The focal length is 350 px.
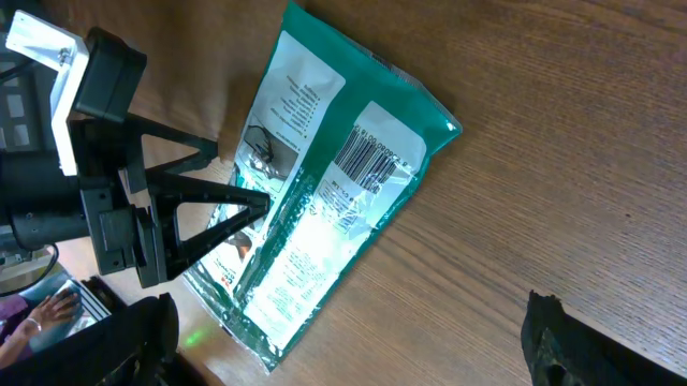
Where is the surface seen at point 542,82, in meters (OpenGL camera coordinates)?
(0.101, 0.055, -0.172)

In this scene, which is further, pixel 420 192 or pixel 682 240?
pixel 420 192

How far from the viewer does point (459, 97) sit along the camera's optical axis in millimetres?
194

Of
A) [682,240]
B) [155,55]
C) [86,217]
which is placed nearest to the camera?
[682,240]

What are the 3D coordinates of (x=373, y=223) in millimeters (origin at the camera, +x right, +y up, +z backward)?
(22, -21, -235)

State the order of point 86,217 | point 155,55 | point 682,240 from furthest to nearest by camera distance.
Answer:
point 155,55
point 86,217
point 682,240

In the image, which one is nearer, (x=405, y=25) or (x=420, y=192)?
(x=405, y=25)

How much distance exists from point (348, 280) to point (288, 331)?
92 millimetres

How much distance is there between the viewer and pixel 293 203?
26.3cm

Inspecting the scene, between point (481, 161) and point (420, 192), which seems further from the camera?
point (420, 192)

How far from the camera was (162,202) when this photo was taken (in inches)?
7.51

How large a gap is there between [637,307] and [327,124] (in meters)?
0.194

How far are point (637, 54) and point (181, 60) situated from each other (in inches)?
12.65

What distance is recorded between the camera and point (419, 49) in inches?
7.87

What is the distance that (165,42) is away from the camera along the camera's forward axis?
1.044 ft

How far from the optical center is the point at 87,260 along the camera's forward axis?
1.814 ft

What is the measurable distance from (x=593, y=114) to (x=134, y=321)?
200mm

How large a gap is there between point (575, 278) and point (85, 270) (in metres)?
0.675

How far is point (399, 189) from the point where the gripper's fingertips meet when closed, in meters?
0.134

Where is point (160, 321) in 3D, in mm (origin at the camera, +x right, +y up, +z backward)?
(-49, -35, -94)

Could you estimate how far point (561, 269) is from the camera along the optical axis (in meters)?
0.188

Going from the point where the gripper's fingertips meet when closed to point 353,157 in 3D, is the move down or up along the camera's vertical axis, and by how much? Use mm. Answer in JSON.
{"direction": "up", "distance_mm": 57}

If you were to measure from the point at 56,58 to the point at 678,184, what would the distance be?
1.014 ft

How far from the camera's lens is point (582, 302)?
0.610 feet

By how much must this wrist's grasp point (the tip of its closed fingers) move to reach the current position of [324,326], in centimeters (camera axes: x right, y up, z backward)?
(-1.3, -8.0, -20.2)

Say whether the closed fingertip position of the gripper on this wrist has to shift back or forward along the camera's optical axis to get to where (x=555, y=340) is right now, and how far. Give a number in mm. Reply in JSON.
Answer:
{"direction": "back", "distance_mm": 17}

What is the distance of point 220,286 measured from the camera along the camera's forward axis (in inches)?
13.86
